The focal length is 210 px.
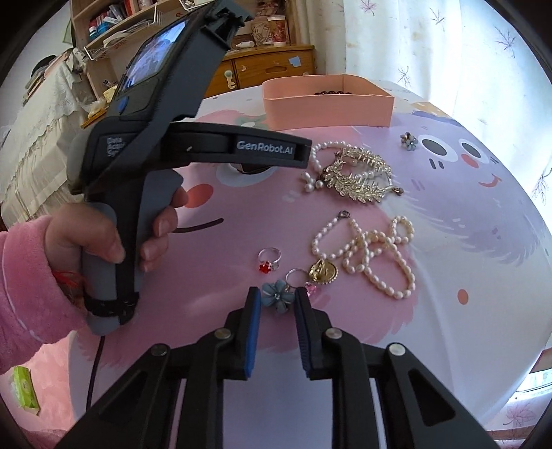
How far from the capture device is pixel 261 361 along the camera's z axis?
0.111 metres

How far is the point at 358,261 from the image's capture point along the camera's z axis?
5.51 inches

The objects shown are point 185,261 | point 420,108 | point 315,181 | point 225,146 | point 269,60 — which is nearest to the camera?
point 225,146

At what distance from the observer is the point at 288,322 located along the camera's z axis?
124mm

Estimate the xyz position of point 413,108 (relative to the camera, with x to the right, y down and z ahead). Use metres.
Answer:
(0.268, -0.253, 0.293)

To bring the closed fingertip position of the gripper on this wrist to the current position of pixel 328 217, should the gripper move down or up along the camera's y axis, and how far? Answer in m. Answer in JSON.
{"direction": "up", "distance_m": 0.053}

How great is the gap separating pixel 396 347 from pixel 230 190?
0.184m

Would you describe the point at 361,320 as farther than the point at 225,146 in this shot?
Yes

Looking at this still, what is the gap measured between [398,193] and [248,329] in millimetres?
172

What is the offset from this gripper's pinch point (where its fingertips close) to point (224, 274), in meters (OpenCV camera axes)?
(-0.039, -0.010, 0.018)

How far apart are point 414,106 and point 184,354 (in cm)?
50.2

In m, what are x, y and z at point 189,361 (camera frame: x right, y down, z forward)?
(-0.031, 0.044, 0.061)

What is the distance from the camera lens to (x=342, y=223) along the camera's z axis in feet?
0.525

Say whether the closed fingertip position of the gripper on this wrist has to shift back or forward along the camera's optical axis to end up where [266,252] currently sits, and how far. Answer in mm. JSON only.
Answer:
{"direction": "forward", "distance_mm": 24}

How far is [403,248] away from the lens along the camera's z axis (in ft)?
0.462

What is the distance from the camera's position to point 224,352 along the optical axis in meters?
0.068

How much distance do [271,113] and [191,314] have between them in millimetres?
242

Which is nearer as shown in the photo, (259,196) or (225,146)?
(225,146)

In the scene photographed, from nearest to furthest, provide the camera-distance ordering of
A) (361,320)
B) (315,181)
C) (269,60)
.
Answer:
(361,320) < (315,181) < (269,60)

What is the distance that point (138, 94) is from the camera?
6.2 centimetres

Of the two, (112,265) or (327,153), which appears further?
(327,153)

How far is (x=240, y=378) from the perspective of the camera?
0.061m

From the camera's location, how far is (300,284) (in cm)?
13.7

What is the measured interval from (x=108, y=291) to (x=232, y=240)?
0.330 feet

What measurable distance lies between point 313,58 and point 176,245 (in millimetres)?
943

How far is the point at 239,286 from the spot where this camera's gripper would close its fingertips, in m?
0.029

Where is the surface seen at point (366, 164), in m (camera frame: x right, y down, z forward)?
(0.088, -0.072, 0.186)
